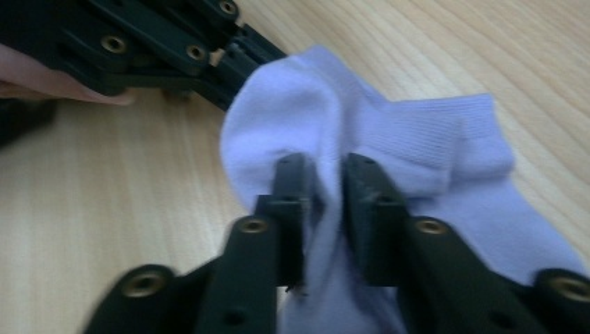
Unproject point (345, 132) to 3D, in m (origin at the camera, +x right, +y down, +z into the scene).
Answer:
(0.016, -0.011, 0.096)

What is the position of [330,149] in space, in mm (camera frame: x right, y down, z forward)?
(11, -5, 91)

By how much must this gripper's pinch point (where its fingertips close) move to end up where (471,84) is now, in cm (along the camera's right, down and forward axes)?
(6.3, -4.0, 1.0)

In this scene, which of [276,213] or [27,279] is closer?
[276,213]

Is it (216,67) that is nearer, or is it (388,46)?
(216,67)

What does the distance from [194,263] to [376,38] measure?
0.129m

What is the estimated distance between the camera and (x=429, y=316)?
0.055 metres

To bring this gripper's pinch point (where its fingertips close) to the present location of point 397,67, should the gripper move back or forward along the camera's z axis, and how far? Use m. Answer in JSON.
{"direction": "forward", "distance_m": 0.021}

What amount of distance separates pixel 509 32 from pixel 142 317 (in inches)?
6.39

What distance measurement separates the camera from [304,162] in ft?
0.291

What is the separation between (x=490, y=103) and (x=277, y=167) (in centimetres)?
6.7

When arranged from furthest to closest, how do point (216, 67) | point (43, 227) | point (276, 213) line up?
1. point (43, 227)
2. point (216, 67)
3. point (276, 213)

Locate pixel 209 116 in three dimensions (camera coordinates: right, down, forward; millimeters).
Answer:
(-42, -25, 148)

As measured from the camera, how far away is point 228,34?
0.362 ft

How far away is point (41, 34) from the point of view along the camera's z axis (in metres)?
0.081

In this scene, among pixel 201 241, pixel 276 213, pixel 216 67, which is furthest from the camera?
pixel 201 241

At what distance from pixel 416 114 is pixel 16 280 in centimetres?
18.2

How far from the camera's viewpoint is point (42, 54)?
0.087 metres

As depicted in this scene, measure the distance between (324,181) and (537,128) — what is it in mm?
85

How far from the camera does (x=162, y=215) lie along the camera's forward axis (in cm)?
13.2

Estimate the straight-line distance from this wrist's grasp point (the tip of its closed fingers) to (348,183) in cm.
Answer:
2.7

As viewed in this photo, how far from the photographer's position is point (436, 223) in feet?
0.217

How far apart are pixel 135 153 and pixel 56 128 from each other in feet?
0.207

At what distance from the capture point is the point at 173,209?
132mm

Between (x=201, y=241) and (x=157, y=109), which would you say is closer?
(x=201, y=241)

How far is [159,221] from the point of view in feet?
0.429

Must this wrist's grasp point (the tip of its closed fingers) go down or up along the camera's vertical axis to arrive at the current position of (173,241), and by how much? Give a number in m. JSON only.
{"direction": "down", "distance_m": 0.025}
